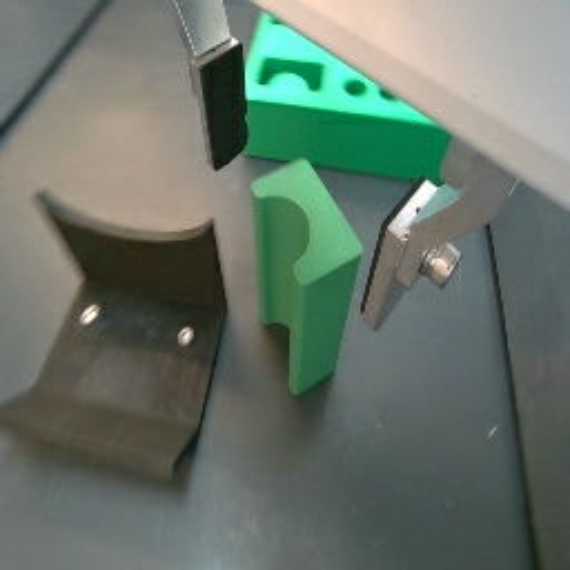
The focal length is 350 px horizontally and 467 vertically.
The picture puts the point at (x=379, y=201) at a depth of 12.7 inches.
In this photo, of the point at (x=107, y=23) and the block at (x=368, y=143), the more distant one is the point at (x=107, y=23).
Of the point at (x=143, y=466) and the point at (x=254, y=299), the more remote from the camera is the point at (x=254, y=299).
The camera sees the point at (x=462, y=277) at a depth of 11.2 inches.
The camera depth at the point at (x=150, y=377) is 9.5 inches.
